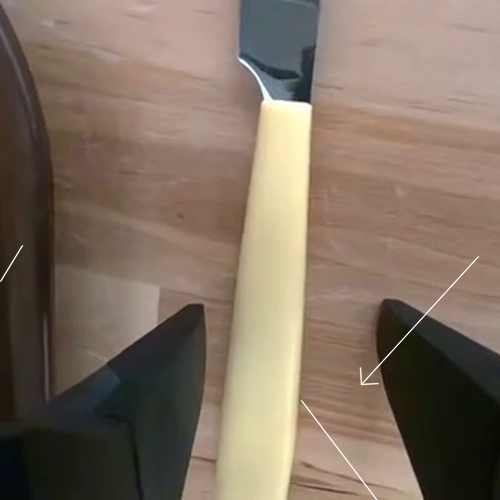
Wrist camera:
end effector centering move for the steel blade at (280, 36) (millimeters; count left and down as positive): (5, -61)
